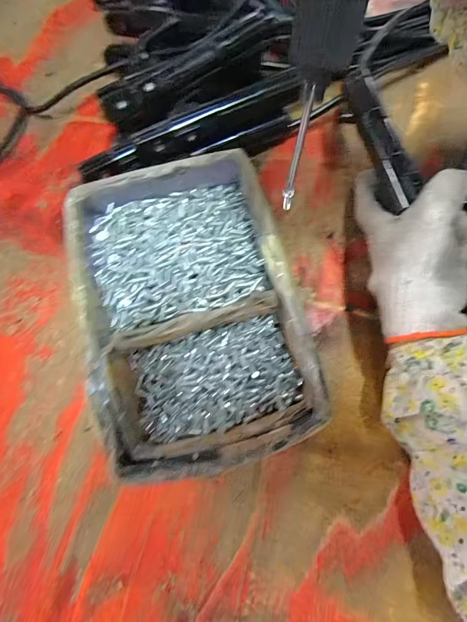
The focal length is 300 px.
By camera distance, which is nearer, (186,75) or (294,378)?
(294,378)

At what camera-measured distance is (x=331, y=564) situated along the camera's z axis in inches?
9.50

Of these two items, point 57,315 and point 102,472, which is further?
point 57,315

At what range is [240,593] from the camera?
23.6 cm

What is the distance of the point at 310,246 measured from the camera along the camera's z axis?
320 millimetres

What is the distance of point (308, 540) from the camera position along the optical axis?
0.809 ft

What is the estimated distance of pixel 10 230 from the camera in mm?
327

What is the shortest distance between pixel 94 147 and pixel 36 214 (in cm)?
10.6

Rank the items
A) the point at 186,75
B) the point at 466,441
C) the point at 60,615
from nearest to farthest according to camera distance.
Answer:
the point at 466,441 < the point at 60,615 < the point at 186,75

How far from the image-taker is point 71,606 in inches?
9.44

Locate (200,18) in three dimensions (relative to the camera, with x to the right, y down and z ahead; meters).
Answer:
(-0.038, -0.338, 0.348)

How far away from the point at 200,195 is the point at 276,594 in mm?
349

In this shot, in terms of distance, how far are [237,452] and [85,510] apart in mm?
152

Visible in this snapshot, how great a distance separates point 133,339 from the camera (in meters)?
0.25

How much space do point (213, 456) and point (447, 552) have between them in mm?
165

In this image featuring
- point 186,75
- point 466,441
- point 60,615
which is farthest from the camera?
point 186,75

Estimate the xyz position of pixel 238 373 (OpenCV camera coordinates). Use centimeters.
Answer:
(0.5, 5.3, 25.6)

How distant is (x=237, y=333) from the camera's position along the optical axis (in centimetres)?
26.8

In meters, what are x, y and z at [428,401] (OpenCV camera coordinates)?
(0.135, 0.062, 0.208)

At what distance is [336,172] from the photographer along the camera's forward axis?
0.35 m

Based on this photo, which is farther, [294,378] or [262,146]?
[262,146]

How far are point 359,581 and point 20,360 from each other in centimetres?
35.0

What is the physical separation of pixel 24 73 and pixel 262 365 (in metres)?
0.48
